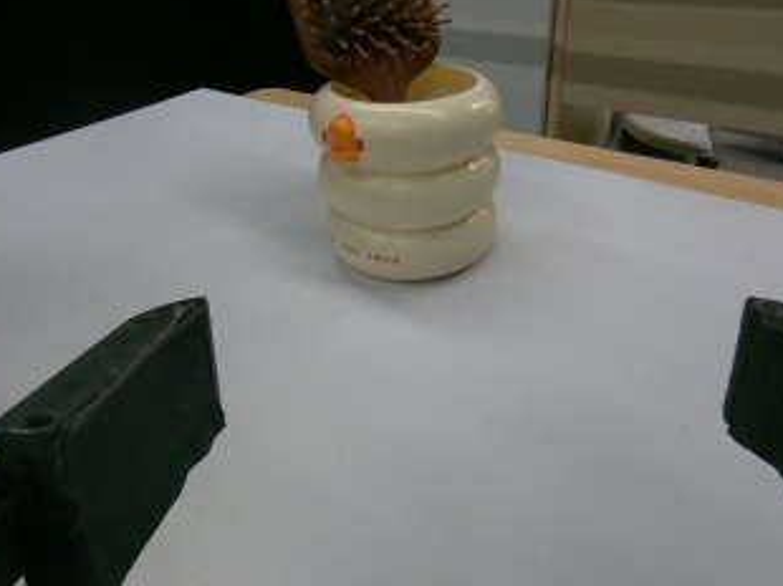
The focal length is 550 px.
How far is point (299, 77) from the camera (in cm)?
148.9
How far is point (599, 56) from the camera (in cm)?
137.9
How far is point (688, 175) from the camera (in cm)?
44.7
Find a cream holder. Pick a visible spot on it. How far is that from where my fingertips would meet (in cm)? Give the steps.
Where the fingertips would meet: pixel (464, 314), depth ≈ 11.2 cm
Cream holder: pixel (407, 167), depth ≈ 26.5 cm
Forward = object depth − fingertip depth = 26.5 − 11.2 = 15.3 cm
Right of the fingertips ≈ -1.5 cm
Down from the fingertips ≈ -6.2 cm
Straight-line distance = √(forward² + right² + down²) = √(15.3² + (-1.5)² + (-6.2)²) = 16.6 cm
